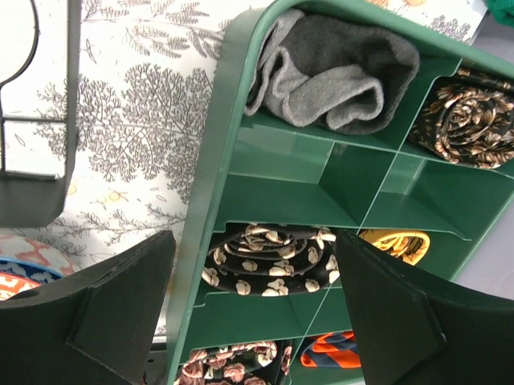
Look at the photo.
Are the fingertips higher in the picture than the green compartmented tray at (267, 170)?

No

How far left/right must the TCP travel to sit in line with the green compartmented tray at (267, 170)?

Right 0.3 inches

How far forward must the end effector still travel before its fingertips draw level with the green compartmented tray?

Around 3.9 inches

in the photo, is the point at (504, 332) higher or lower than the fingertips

Lower

